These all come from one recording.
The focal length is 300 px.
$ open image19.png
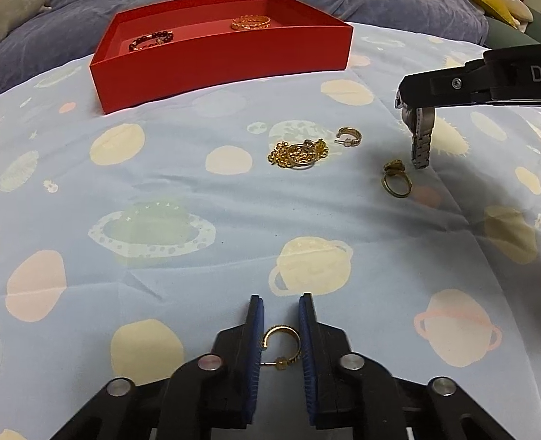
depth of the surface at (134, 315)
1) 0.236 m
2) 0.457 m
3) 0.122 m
3
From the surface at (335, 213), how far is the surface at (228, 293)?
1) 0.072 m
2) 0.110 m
1
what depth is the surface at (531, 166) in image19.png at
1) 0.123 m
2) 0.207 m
2
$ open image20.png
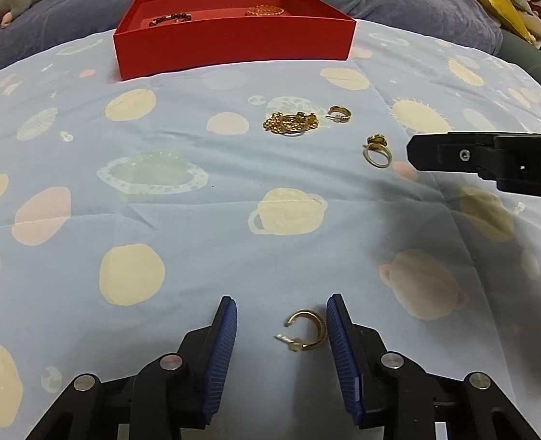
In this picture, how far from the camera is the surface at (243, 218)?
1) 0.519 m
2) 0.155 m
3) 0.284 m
2
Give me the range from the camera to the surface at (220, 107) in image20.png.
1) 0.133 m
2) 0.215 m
2
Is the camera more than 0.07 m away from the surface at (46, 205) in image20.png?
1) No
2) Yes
2
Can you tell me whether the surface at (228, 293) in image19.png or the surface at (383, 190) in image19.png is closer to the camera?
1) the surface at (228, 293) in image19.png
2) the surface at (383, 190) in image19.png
1
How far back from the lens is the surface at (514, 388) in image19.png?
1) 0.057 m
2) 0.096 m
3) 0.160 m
2
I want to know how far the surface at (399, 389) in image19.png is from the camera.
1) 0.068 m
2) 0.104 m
1
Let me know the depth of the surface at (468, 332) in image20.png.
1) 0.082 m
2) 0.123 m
2
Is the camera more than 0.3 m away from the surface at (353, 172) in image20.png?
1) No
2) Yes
1
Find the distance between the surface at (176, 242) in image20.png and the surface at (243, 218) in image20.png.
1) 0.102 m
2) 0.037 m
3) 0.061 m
2
